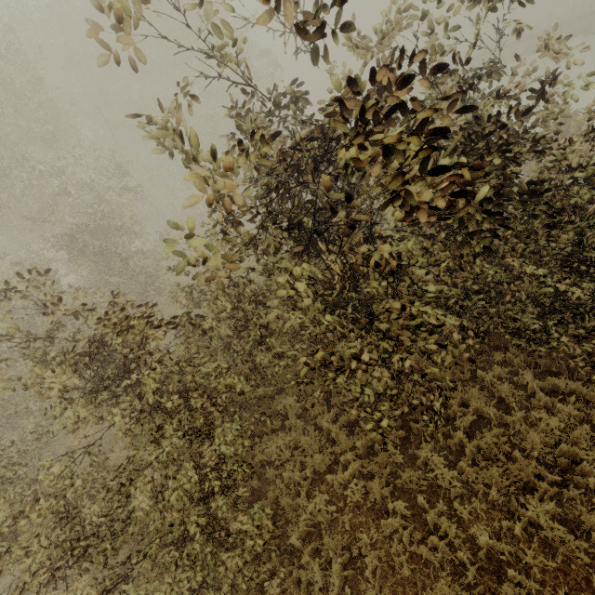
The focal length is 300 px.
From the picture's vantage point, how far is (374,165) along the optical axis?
9.07 feet

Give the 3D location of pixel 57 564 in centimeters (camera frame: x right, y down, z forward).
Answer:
(-269, 300, 333)

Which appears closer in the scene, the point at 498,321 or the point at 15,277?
the point at 498,321

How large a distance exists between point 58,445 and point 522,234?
13257mm

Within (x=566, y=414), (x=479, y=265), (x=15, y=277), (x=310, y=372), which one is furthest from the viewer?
(x=15, y=277)

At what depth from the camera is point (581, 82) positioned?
19297 mm

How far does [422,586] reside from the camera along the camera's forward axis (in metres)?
4.64

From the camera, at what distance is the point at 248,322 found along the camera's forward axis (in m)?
5.96

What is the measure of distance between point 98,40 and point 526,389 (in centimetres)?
849

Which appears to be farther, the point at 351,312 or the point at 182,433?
the point at 351,312

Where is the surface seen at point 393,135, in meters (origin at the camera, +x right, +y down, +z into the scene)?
(0.66, -1.11, 2.03)

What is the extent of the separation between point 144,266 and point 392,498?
12.7 meters

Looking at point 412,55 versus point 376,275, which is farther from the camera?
point 376,275

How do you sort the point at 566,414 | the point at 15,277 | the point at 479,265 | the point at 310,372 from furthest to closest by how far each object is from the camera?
1. the point at 15,277
2. the point at 310,372
3. the point at 566,414
4. the point at 479,265

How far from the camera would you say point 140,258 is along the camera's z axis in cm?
1331

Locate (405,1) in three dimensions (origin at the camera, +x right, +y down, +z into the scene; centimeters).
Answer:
(130, -356, 357)

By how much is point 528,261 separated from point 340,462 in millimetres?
5345

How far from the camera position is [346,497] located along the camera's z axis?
5.95 m

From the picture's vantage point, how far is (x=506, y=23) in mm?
3590

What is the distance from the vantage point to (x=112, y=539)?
3656 mm

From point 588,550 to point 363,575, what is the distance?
3253 mm

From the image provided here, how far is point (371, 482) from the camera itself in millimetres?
5438
